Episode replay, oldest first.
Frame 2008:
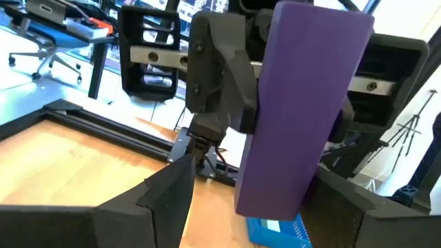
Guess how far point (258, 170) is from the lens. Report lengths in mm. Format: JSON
{"result_mm": 89}
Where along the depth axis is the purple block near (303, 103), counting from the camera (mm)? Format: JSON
{"result_mm": 75}
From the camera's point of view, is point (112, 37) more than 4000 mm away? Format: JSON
{"result": false}
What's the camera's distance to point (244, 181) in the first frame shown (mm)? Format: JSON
{"result_mm": 91}
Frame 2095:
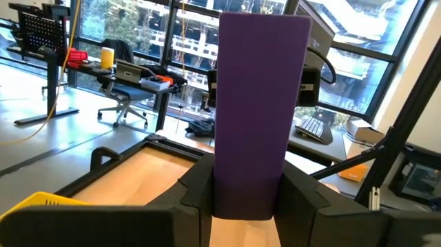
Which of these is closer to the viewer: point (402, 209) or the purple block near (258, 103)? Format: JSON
{"result": "purple block near (258, 103)"}
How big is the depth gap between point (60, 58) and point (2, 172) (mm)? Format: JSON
{"result_mm": 322}
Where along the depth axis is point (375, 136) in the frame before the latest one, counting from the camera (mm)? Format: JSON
{"result_mm": 537}
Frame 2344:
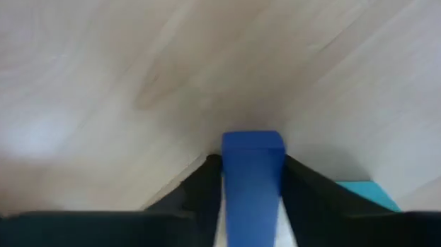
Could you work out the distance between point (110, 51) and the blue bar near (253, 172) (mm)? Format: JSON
{"result_mm": 75}
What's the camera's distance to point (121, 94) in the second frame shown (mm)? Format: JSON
{"result_mm": 2911}
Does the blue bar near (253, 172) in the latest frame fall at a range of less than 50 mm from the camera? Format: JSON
{"result": false}
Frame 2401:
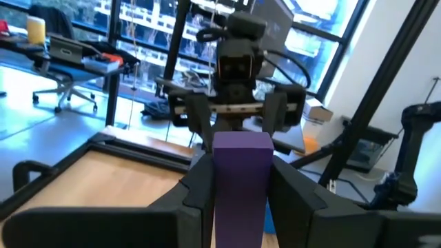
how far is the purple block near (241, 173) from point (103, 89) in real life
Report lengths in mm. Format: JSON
{"result_mm": 3569}
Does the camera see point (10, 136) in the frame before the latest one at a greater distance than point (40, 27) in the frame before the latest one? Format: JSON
{"result": true}
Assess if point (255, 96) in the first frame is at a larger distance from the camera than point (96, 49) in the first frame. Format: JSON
{"result": false}
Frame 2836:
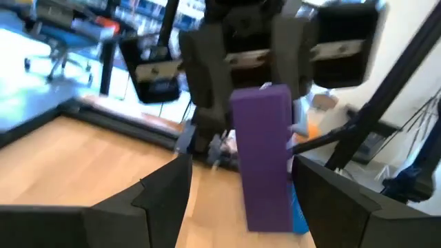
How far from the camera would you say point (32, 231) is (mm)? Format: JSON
{"result_mm": 36}
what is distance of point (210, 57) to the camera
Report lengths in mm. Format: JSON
{"result_mm": 159}
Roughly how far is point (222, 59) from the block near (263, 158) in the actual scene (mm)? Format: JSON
{"result_mm": 85}
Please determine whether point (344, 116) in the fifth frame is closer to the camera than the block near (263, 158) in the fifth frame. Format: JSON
{"result": false}
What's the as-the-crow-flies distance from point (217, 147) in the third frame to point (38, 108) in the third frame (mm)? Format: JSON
{"result_mm": 81}
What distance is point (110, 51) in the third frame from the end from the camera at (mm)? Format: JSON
{"result_mm": 90}
